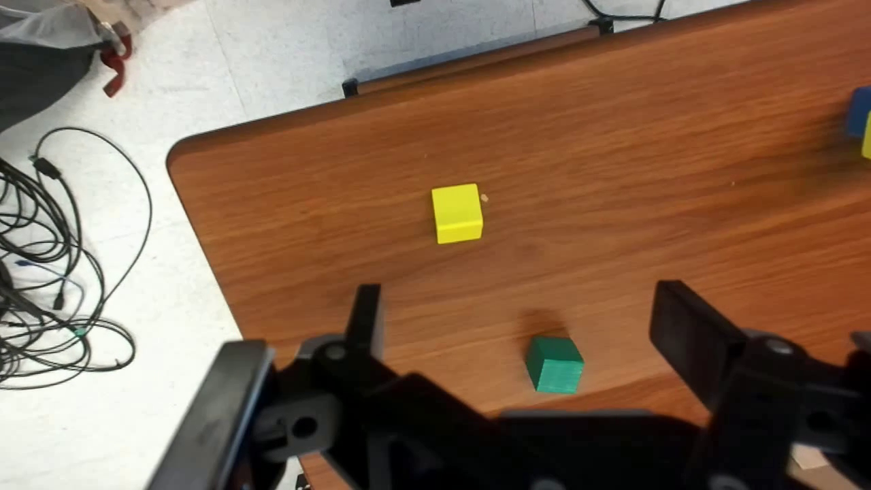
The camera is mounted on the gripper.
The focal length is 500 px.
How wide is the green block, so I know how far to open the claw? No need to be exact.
43 mm
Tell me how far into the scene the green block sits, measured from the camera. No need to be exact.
376 mm
